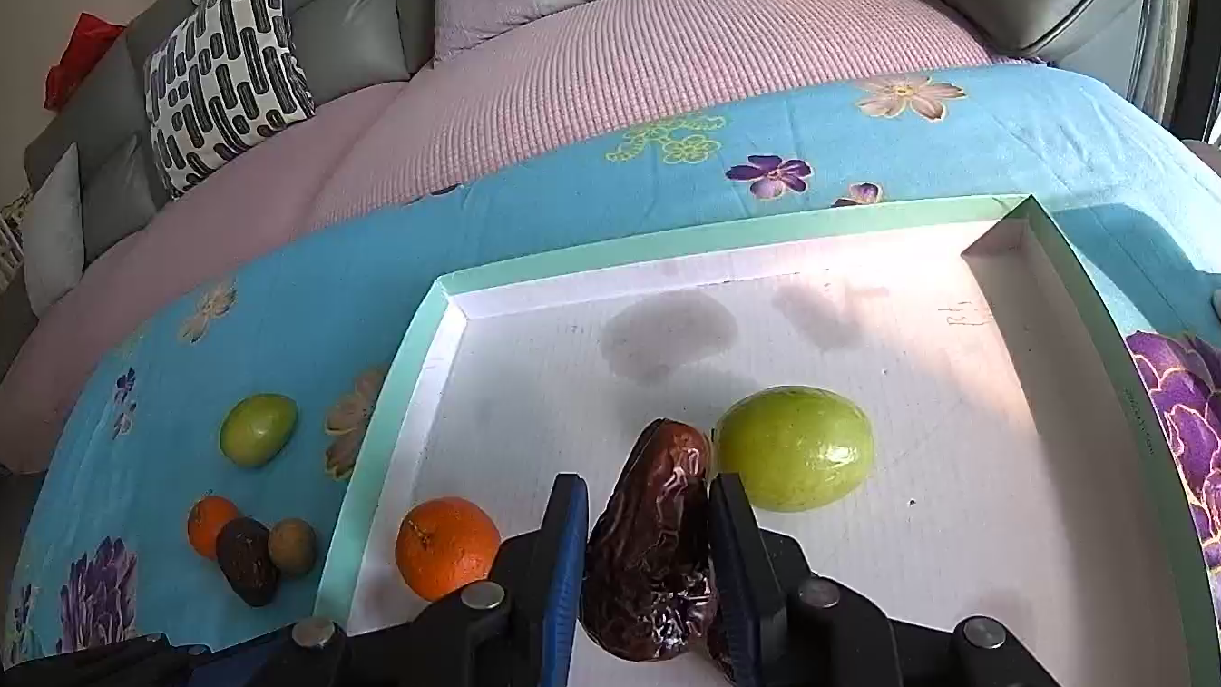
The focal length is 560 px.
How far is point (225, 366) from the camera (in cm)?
33.7
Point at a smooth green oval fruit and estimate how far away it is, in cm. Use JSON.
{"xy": [796, 446], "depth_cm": 15.3}
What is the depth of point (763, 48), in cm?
42.1
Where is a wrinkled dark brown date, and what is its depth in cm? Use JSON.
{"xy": [649, 564], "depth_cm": 11.3}
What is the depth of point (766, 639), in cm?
7.2
